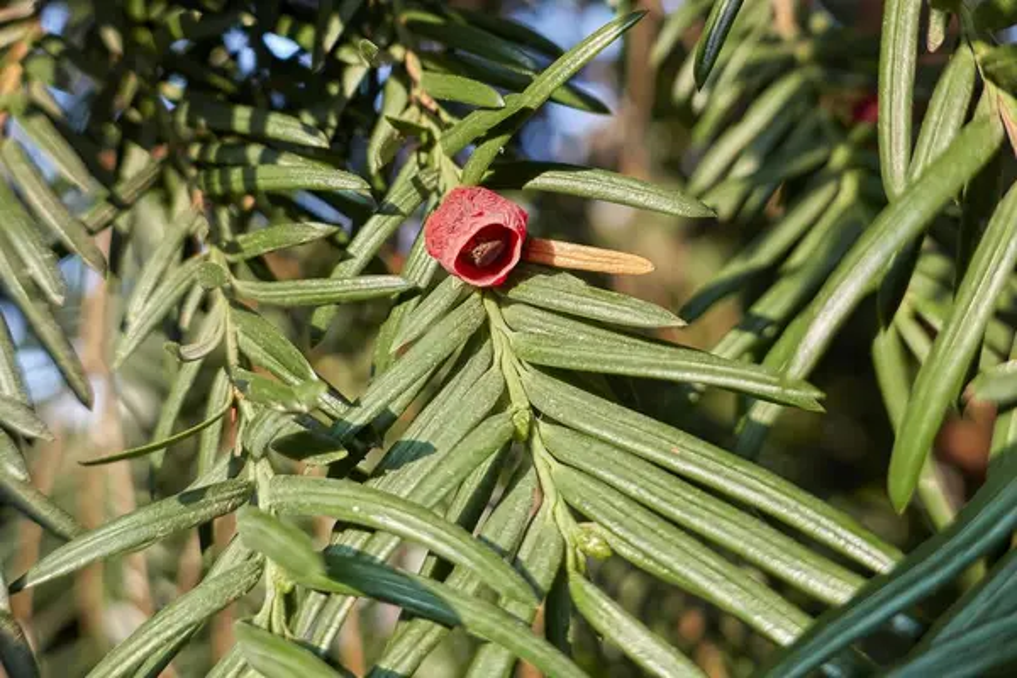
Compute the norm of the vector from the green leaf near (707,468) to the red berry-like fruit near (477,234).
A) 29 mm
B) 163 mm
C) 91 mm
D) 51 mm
A
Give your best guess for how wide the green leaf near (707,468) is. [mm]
3 mm
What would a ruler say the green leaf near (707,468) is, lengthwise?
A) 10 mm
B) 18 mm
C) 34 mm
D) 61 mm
C
